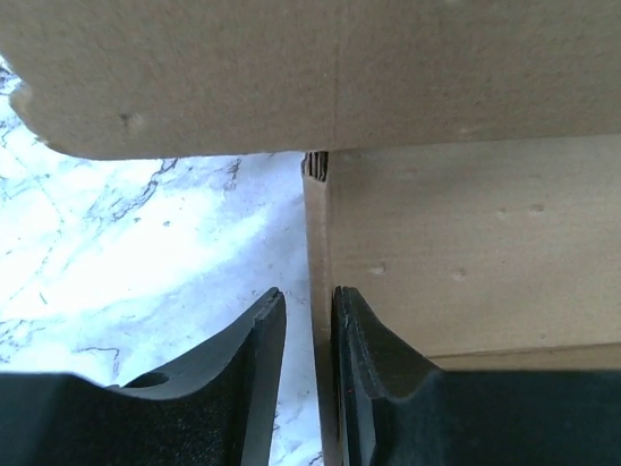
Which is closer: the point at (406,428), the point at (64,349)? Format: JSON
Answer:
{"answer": "point at (406,428)"}
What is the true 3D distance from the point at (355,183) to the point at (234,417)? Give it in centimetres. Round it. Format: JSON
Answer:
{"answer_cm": 11}
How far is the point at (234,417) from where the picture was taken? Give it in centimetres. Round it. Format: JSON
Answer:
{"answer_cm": 7}
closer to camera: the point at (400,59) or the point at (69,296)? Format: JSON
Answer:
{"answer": "point at (400,59)"}
